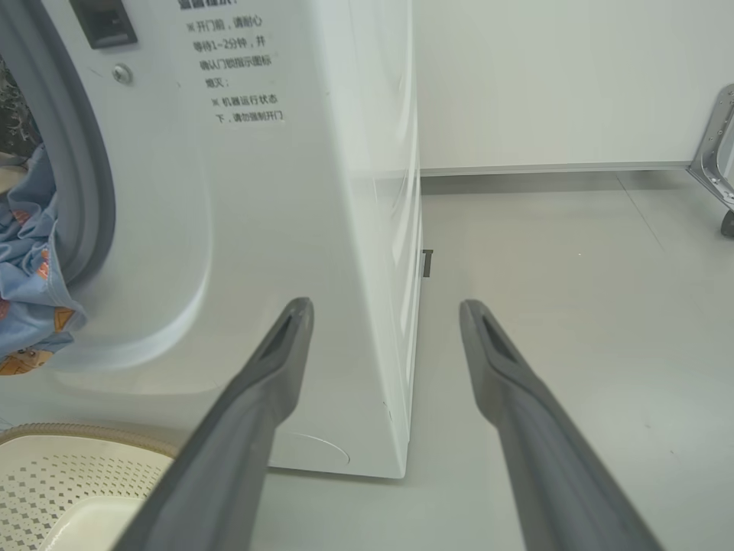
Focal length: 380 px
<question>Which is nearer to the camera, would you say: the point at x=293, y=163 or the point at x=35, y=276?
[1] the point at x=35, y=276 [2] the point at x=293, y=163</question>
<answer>[2]</answer>
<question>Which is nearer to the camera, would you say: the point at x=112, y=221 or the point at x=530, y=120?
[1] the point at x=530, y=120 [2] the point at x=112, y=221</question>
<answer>[2]</answer>
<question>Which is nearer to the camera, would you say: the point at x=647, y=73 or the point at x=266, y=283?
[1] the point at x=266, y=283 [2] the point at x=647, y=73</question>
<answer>[1]</answer>
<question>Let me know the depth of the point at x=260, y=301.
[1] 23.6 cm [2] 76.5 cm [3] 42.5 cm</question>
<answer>[1]</answer>
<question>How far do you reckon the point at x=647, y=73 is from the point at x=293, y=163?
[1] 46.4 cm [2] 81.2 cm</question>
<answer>[2]</answer>
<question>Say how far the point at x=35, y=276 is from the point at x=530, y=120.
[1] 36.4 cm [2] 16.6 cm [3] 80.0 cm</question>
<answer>[3]</answer>
